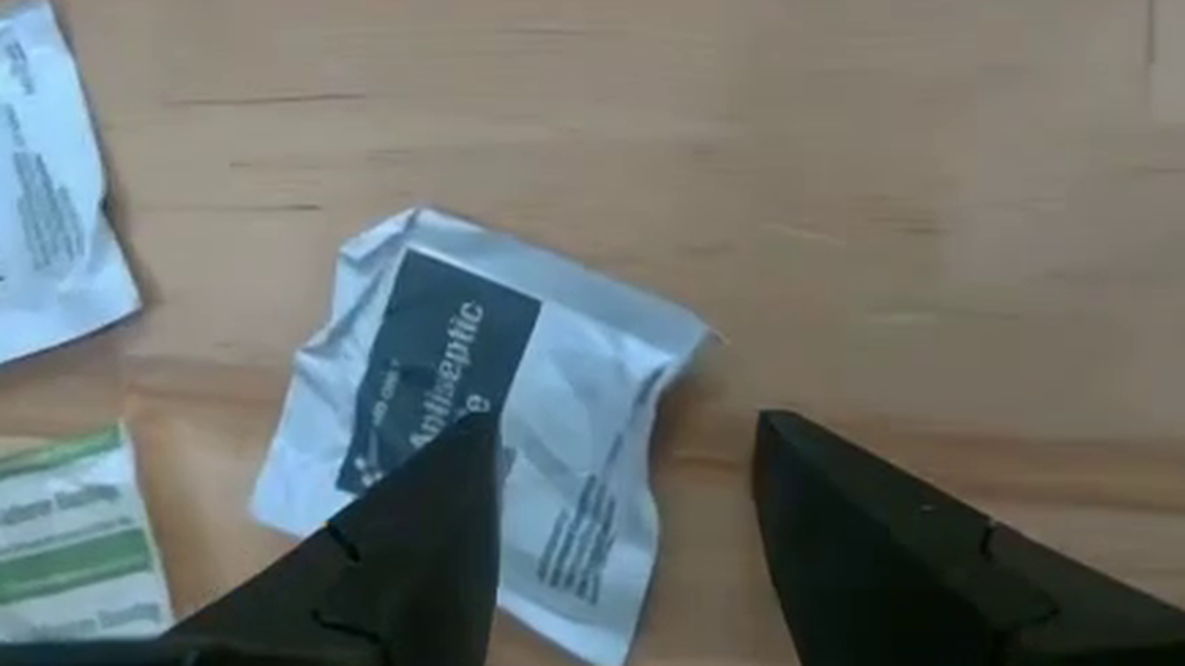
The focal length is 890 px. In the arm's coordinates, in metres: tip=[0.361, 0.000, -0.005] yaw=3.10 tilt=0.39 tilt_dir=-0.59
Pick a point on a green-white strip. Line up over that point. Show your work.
Green-white strip: pixel (34, 459)
Where the gripper would land: (642, 441)
Error right in the picture ≈ -0.096 m
Error up in the picture ≈ -0.012 m
Picture right, in the arm's axes = (cos(yaw), sin(yaw)) = (cos(3.10), sin(3.10)) = (-0.999, 0.042)
Picture up, in the arm's axes = (-sin(yaw), cos(yaw)) = (-0.042, -0.999)
Move = error right * picture right + error up * picture up = -0.096 * (-0.999, 0.042) + (-0.012) * (-0.042, -0.999) = (0.096, 0.008) m
New position = tip + move = (0.361, 0.000) + (0.096, 0.008) = (0.457, 0.008) m
Distance to move = sqrt(0.096^2 + 0.008^2) = 0.096 m
Lined up before the move (within 0.02 m)? 0.096 >= 0.02, so no
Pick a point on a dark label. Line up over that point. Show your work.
Dark label: pixel (460, 320)
Where the gripper would land: (642, 441)
Error right in the picture ≈ -0.025 m
Error up in the picture ≈ 0.013 m
Picture right, in the arm's axes = (cos(yaw), sin(yaw)) = (cos(3.10), sin(3.10)) = (-0.999, 0.042)
Picture up, in the arm's axes = (-sin(yaw), cos(yaw)) = (-0.042, -0.999)
Move = error right * picture right + error up * picture up = -0.025 * (-0.999, 0.042) + 0.013 * (-0.042, -0.999) = (0.024, -0.014) m
New position = tip + move = (0.361, 0.000) + (0.024, -0.014) = (0.385, -0.014) m
Distance to move = sqrt(0.024^2 + (-0.014)^2) = 0.028 m
Lined up before the move (within 0.02 m)? 0.028 >= 0.02, so no
